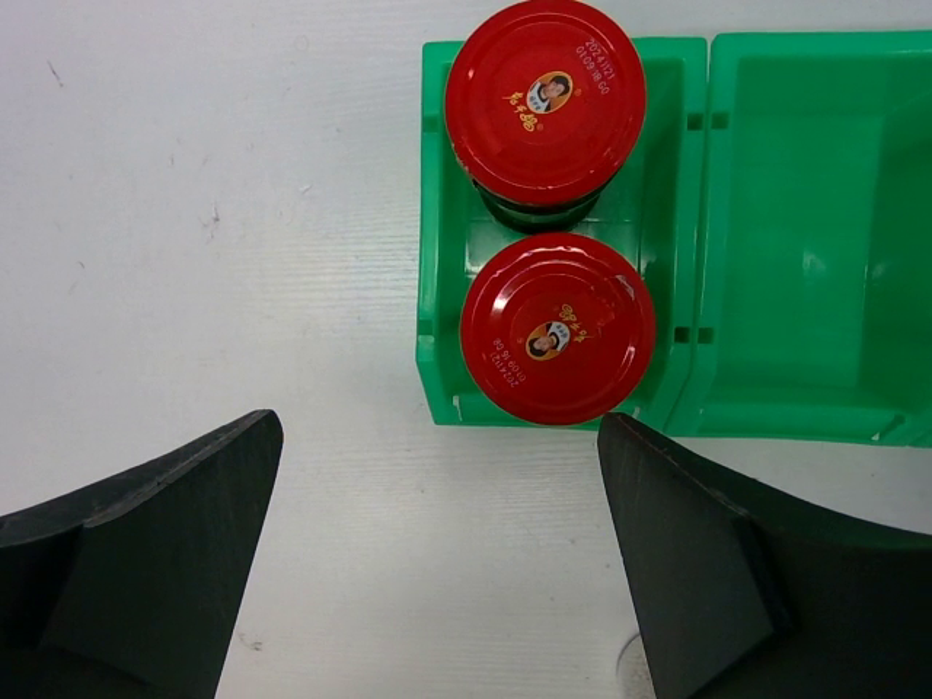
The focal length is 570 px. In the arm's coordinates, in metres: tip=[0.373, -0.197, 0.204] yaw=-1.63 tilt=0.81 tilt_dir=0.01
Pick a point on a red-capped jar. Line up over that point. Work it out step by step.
Red-capped jar: at (545, 86)
Where the gripper would land: (471, 370)
Gap right in the picture ≈ 0.029 m
Gap up in the picture ≈ 0.103 m
Picture right, in the arm's axes = (cos(yaw), sin(yaw)) = (cos(-1.63), sin(-1.63)) = (-0.059, -0.998)
Picture up, in the arm's axes = (-sin(yaw), cos(yaw)) = (0.998, -0.059)
Move = gap right * picture right + gap up * picture up = 0.029 * (-0.059, -0.998) + 0.103 * (0.998, -0.059) = (0.101, -0.035) m
Target = tip + move = (0.373, -0.197) + (0.101, -0.035) = (0.474, -0.232) m
Length of the move = sqrt(0.101^2 + (-0.035)^2) = 0.107 m
Lined up before the move (within 0.02 m)? 0.107 >= 0.02, so no
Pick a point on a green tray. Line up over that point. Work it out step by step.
Green tray: at (813, 335)
Where the gripper would land: (471, 370)
Gap right in the picture ≈ 0.185 m
Gap up in the picture ≈ 0.019 m
Picture right, in the arm's axes = (cos(yaw), sin(yaw)) = (cos(-1.63), sin(-1.63)) = (-0.059, -0.998)
Picture up, in the arm's axes = (-sin(yaw), cos(yaw)) = (0.998, -0.059)
Move = gap right * picture right + gap up * picture up = 0.185 * (-0.059, -0.998) + 0.019 * (0.998, -0.059) = (0.008, -0.186) m
Target = tip + move = (0.373, -0.197) + (0.008, -0.186) = (0.381, -0.383) m
Length of the move = sqrt(0.008^2 + (-0.186)^2) = 0.186 m
Lined up before the move (within 0.02 m)? 0.186 >= 0.02, so no
